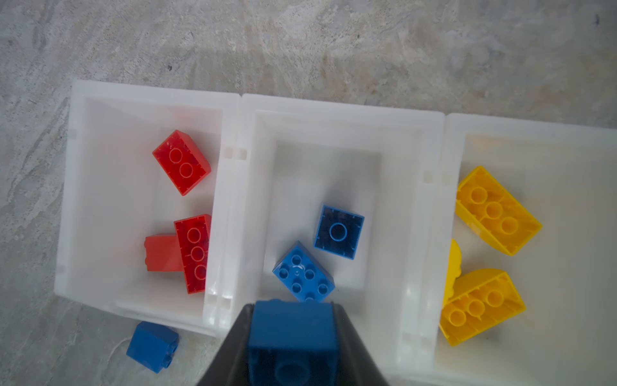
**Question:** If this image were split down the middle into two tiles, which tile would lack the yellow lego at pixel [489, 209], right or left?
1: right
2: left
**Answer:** 2

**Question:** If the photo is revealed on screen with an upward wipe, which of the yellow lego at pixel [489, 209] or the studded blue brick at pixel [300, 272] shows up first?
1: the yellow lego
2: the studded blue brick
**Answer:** 2

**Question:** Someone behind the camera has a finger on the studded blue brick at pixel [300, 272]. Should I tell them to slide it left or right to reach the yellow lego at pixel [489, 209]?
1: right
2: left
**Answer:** 1

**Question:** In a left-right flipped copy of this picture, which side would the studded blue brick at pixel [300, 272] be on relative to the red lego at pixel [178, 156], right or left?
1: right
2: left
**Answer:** 2

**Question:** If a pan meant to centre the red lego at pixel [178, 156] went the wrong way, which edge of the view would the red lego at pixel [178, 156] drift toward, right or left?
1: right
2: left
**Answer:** 2

